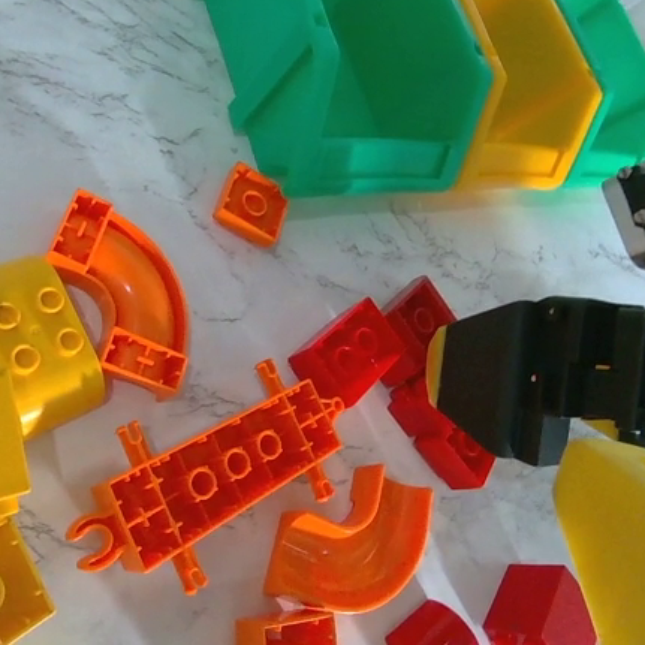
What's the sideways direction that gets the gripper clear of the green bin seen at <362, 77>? left
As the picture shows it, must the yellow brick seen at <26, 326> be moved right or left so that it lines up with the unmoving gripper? right
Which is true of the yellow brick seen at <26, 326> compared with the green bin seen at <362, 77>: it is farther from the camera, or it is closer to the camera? closer
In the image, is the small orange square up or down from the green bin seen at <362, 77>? down
